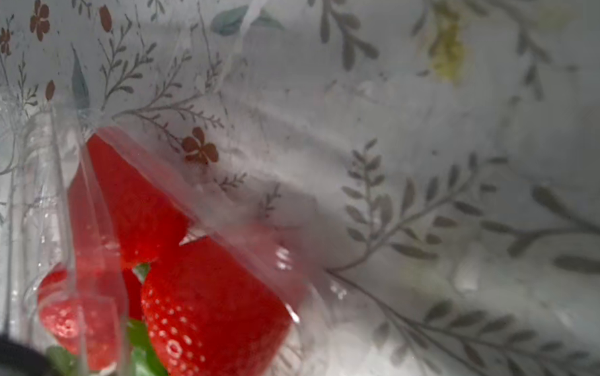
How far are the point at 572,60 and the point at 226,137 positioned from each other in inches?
3.09

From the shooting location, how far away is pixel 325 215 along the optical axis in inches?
4.80

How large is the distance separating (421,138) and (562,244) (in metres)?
0.030

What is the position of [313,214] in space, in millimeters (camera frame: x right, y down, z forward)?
(2, 6, 124)

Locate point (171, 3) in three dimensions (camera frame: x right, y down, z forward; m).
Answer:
(-0.040, -0.054, 0.136)

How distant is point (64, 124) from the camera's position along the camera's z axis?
0.171 m

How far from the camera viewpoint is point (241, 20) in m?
0.125

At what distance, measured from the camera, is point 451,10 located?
0.333 ft

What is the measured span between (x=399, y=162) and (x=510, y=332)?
0.124ft

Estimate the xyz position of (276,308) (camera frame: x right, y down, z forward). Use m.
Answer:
(-0.007, 0.026, 0.110)

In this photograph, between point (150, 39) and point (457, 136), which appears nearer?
point (457, 136)

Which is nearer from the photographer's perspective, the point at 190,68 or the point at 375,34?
the point at 375,34

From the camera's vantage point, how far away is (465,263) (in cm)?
10.8

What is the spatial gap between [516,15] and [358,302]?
0.066 meters

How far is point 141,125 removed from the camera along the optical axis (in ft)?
0.495

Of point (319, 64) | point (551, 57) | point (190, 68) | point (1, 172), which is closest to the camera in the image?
point (551, 57)

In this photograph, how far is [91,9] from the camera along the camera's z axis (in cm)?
15.6

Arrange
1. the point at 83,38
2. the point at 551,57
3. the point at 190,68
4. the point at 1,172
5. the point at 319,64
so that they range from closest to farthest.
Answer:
1. the point at 551,57
2. the point at 319,64
3. the point at 190,68
4. the point at 83,38
5. the point at 1,172

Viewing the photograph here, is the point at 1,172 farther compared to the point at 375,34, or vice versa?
the point at 1,172

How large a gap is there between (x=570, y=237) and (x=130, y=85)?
126mm

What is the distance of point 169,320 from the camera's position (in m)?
0.102

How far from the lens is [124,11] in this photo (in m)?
0.147

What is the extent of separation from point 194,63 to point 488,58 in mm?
77
